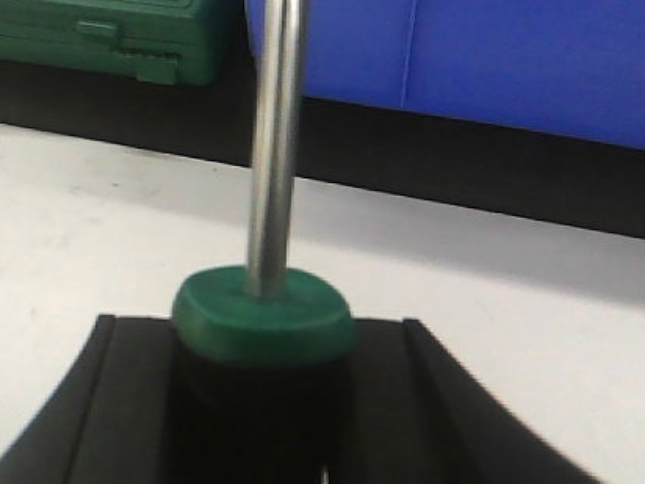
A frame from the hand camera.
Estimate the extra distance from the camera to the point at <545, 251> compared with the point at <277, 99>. 49 cm
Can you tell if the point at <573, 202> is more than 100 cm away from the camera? no
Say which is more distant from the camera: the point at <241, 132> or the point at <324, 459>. the point at <241, 132>
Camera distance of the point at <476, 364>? 56 cm
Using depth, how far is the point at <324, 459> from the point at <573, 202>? 56 cm
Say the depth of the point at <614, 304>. 59 cm
